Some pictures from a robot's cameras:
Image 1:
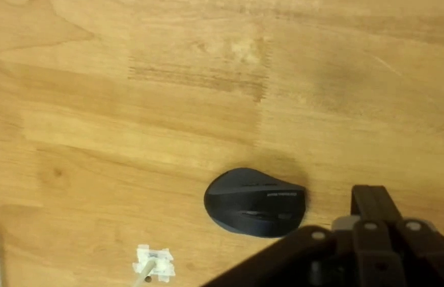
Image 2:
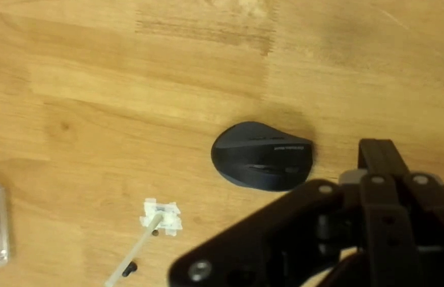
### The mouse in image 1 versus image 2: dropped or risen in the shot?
dropped

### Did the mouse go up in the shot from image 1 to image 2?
yes

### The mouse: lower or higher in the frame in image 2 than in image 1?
higher

